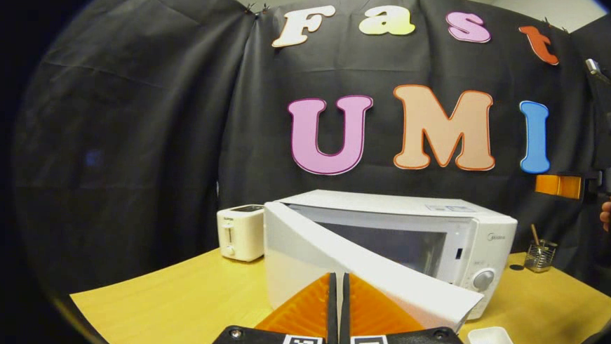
The nearer to the camera, of the toaster at (242, 233) and the control knob at (483, 280), is the control knob.
Depth-wise, of the surface at (353, 282) and the surface at (247, 67), the nearer is the surface at (353, 282).
The direct distance between the surface at (367, 296) and the control knob at (483, 280) works out to 0.269 m.
In terms of distance to the camera, between the surface at (367, 296) and the surface at (224, 192) the larger belongs to the surface at (224, 192).
The depth at the surface at (210, 43) is 0.763 m.
The direct distance between the surface at (283, 40) and the surface at (247, 67) works out to 0.221 m.
